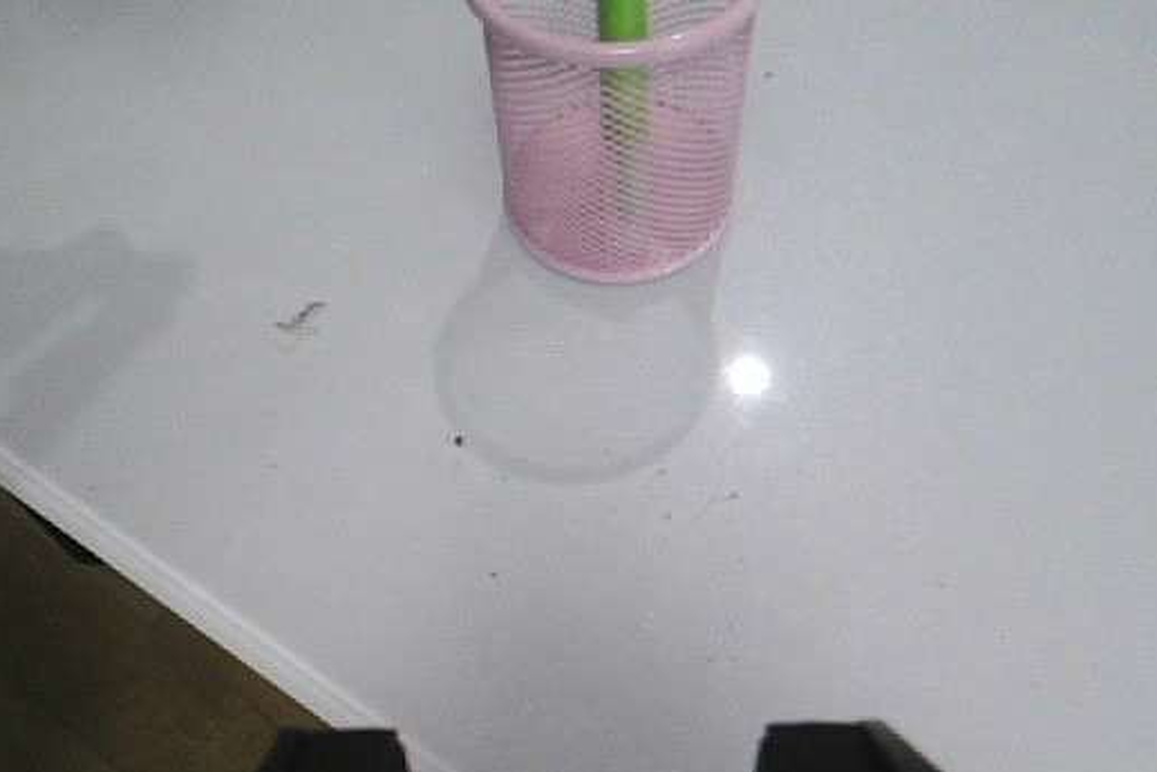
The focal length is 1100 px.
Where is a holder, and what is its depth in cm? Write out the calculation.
Position in the image: (614, 124)
Edge pixels: (500, 142), (737, 142)
Size in pixels = 737 - 500 = 237 px
Real size ~ 7.3 cm
Depth = focal length * real size / size in pixels = 1100 * 7.3 / 237 = 33.9 cm
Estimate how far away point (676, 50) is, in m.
0.284
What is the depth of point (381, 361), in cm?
36.8
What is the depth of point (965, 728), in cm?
30.1
